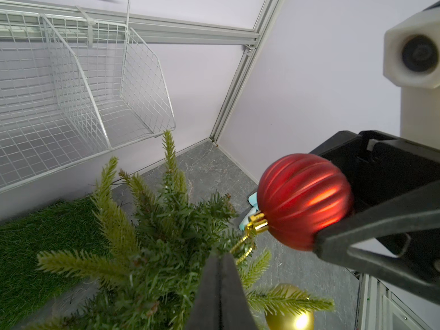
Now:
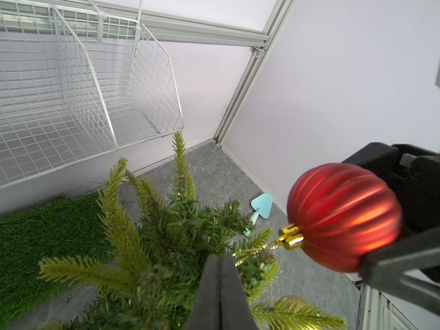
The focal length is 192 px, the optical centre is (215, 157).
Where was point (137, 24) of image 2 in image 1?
[126, 28]
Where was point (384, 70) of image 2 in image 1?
[372, 62]
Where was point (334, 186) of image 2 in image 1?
moved
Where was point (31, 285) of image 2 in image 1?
[33, 287]
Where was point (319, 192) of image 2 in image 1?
moved
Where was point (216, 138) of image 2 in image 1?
[212, 137]
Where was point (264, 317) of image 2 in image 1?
[257, 303]
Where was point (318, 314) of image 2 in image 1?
[308, 298]
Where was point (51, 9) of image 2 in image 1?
[41, 18]
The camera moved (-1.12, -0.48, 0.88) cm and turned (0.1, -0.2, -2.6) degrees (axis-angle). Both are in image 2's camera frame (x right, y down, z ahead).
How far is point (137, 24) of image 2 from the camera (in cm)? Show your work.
Same point in image 1: (126, 28)
Lens distortion: small, but non-square pixels can throw off triangulation
Depth by eye ≈ 28.4 cm
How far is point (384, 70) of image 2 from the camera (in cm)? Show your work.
Same point in image 1: (372, 62)
Lens distortion: small, but non-square pixels can throw off triangulation
Depth by eye ≈ 46.5 cm
